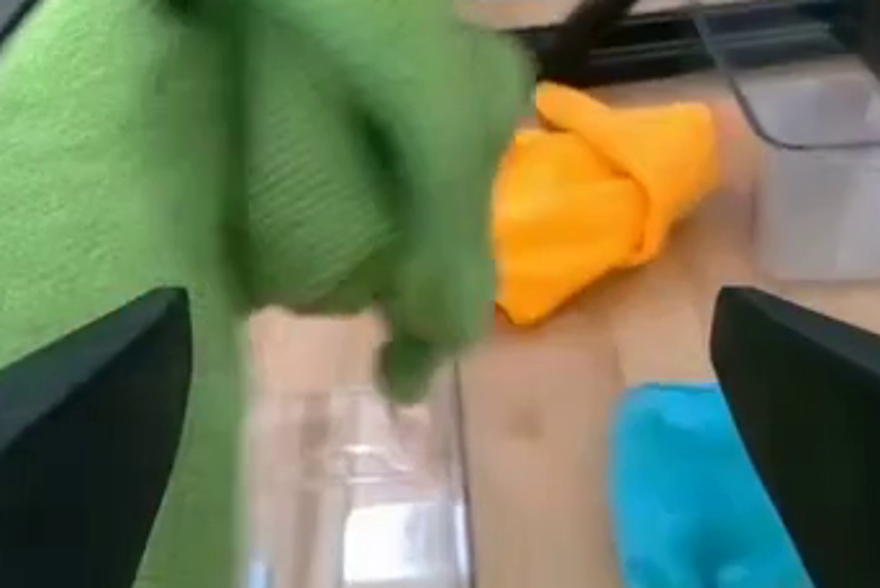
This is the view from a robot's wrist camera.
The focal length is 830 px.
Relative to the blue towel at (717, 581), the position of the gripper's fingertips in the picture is higher.
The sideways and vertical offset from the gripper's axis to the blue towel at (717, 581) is 0.117 meters right and 0.189 meters down.
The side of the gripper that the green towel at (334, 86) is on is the left.
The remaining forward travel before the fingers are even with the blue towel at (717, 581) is 0.148 meters.
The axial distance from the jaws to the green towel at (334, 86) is 0.035 meters.
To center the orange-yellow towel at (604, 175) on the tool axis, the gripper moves 0.121 meters right and 0.100 meters down.
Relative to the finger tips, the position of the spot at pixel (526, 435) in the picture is lower.
